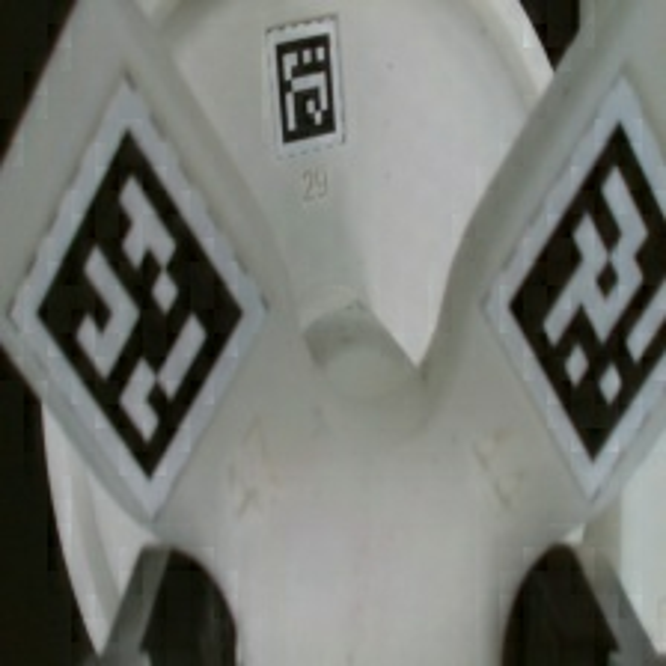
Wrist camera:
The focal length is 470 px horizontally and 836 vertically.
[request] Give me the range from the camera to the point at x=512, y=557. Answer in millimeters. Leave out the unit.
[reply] 74
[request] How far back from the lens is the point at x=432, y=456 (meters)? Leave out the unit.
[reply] 0.070
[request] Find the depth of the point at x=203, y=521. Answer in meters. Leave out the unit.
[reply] 0.070
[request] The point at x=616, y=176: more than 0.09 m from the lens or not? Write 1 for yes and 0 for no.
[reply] 0
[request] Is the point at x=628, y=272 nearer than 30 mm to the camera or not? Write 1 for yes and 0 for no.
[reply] 0
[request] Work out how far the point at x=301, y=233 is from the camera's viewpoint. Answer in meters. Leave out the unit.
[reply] 0.167
